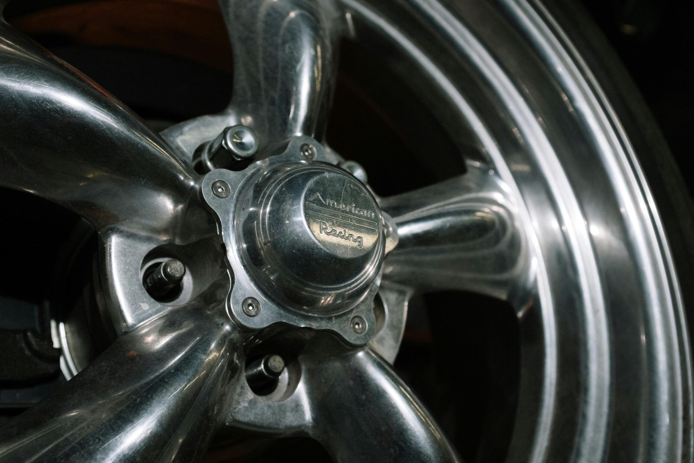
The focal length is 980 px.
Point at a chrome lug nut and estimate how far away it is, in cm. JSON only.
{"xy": [231, 149], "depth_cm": 46.6}
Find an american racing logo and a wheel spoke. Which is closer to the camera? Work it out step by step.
American racing logo: pixel (343, 207), depth ≈ 44.2 cm
Wheel spoke: pixel (459, 236), depth ≈ 53.1 cm
Depths: 44.2 < 53.1
Closer to the camera: american racing logo
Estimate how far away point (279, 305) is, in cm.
43.5
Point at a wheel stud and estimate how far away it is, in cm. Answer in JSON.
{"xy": [164, 278], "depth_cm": 44.1}
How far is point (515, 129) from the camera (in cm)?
57.7
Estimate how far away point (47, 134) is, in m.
0.414
